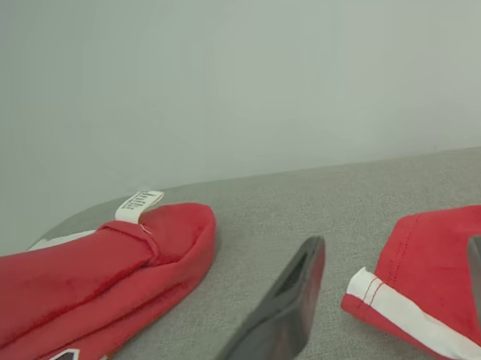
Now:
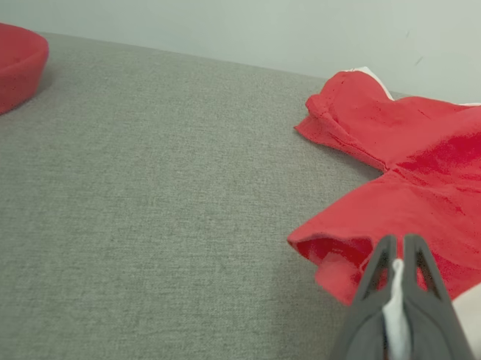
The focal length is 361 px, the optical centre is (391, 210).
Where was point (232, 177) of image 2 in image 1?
hidden
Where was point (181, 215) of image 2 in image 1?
out of view
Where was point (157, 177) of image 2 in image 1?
[341, 322]
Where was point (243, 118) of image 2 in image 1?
[386, 231]
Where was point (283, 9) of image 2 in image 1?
[372, 97]
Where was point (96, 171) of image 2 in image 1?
hidden
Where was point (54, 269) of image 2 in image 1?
out of view
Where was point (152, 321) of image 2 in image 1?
out of view
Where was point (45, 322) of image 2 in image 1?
out of view
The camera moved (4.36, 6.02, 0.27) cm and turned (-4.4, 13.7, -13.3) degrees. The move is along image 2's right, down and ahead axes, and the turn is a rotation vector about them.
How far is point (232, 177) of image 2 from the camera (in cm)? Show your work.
Same point in image 1: hidden, so can't triangulate
Depth by eye ≈ 23.7 cm
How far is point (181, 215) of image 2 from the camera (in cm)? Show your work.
Same point in image 1: out of view, so can't triangulate
Depth by eye ≈ 20.4 cm
